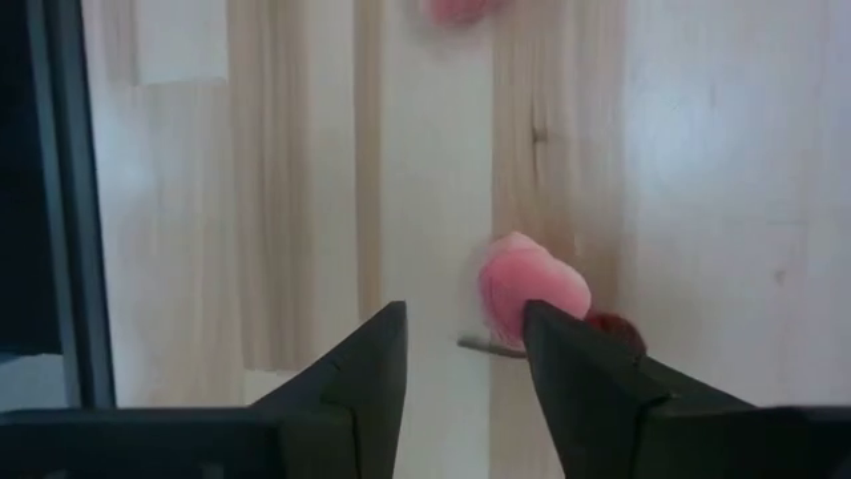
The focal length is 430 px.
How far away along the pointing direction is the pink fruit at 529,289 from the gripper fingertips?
0.4 inches.
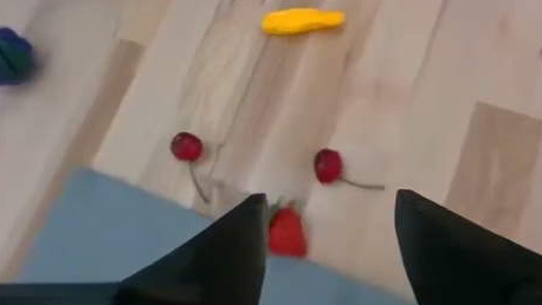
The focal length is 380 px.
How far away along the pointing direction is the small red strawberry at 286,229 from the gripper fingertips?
4.8 inches.
